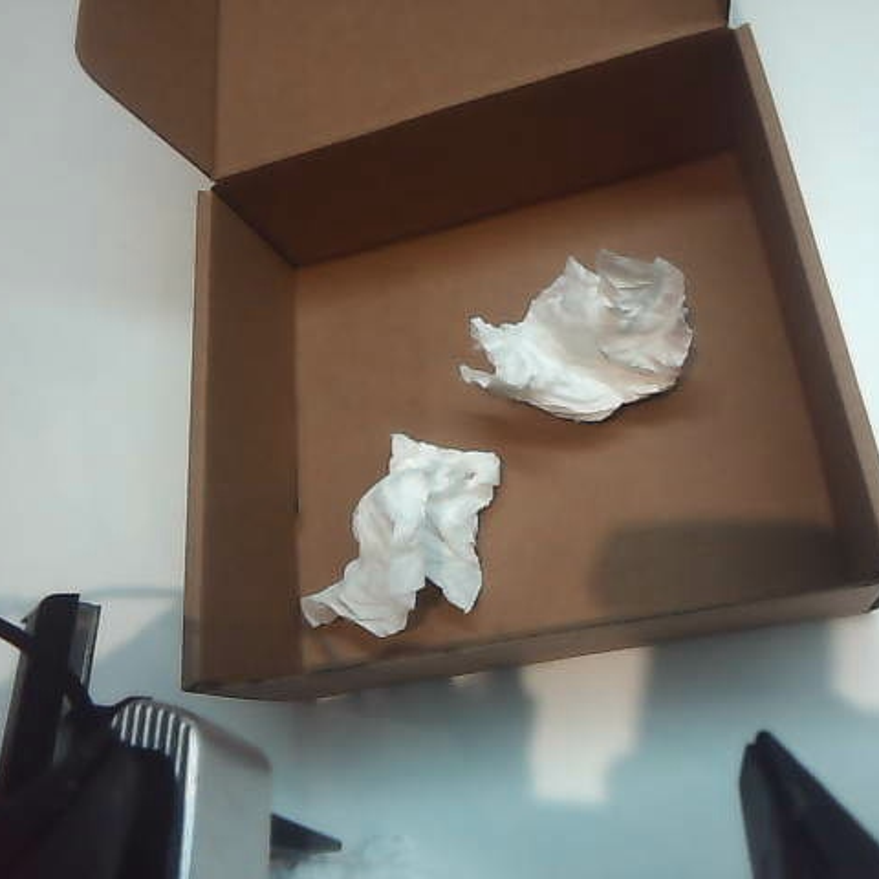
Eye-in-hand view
Query: How far forward along the approach axis does the box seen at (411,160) sit relative to the gripper's fingertips? Use a full sentence.
Result: Measured along the approach axis, the fingertips are short of the box by 252 mm.
Query: Lateral offset direction of the box relative to the TCP: left or right? Use a full sentence.
Result: Relative to my fingers, the box is on my left.
Query: Give the vertical distance between the gripper's pointing direction and the box in the hand-mounted camera view. Use a full sentence.
Result: In the end effector frame, the vertical misalignment between the approach axis and the box is 8 mm up.
